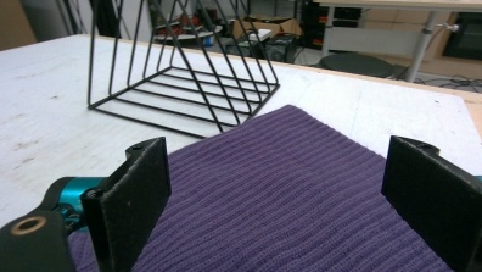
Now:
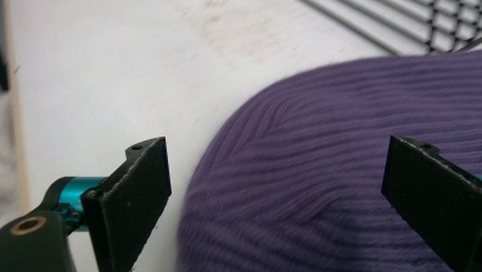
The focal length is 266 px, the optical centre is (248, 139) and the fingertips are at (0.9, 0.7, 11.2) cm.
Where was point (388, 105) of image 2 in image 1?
[199, 182]
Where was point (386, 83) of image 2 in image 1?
[195, 165]
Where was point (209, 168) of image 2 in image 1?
out of view
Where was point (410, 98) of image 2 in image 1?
[213, 170]
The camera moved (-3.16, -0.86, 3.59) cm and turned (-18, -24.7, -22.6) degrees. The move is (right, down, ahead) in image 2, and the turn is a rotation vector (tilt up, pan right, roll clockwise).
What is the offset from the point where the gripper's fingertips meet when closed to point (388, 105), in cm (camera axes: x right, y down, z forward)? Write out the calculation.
In image 1: (199, 182)
Lens distortion: small
With the camera's turn undone = (199, 182) rotated by (18, 24.7, 22.6) degrees = (317, 99)
Disparity in x = 317 - 388 = -71 px
Pixels from centre = 317 - 248 = 69 px
Depth = (focal length · move right - pixels from centre · move ahead) / disparity = (266 · (-3.16) - 69 · 3.59) / (-71) = (-840.56 - 247.71) / (-71) = -1088.27 / (-71) = 15.3 cm
Right of the camera = (x - centre x) · depth / focal length = (388 - 248) · 15.3 / 266 = 8.1 cm
Down from the camera = (y - centre y) · depth / focal length = (105 - 139) · 15.3 / 266 = -2.0 cm
From the fingertips = (right, down, depth) - fingertips = (8.1, -2.0, 15.3) - (0.9, 0.7, 11.2) = (7.2, -2.7, 4.1) cm
Between the fingers? no
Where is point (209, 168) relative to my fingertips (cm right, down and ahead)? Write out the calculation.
In image 1: out of view, so can't triangulate
Depth by eye ≈ 13.0 cm
Right of the camera = (x - centre x) · depth / focal length = (209 - 248) · 13.0 / 266 = -1.9 cm
Down from the camera = (y - centre y) · depth / focal length = (168 - 139) · 13.0 / 266 = 1.4 cm
From the fingertips = (right, down, depth) - fingertips = (-1.9, 1.4, 13.0) - (0.9, 0.7, 11.2) = (-2.8, 0.7, 1.8) cm
Between the fingers? maybe
